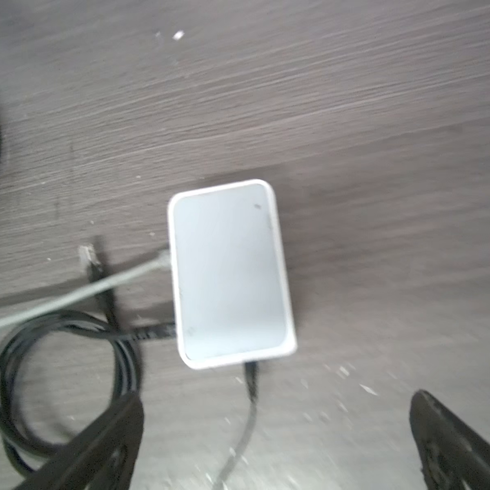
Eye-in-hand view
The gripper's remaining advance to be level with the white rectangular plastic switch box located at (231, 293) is 8.0 cm.
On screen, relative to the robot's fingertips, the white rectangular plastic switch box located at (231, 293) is higher.
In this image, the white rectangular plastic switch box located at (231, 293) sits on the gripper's left.
